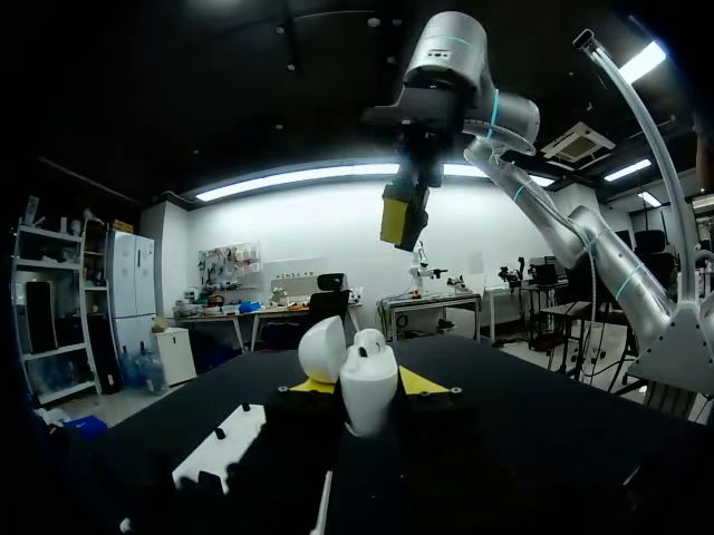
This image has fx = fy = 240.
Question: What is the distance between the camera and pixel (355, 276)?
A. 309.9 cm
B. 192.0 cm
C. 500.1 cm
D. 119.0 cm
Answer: A. 309.9 cm

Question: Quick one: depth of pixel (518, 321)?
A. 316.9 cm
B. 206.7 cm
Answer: A. 316.9 cm

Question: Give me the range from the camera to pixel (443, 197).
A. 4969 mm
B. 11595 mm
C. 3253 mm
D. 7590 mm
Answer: C. 3253 mm

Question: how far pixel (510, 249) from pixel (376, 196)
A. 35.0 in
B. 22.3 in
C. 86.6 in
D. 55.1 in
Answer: C. 86.6 in

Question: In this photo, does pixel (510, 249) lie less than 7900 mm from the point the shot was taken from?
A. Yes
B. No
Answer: A. Yes

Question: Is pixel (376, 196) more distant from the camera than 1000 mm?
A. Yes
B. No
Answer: A. Yes

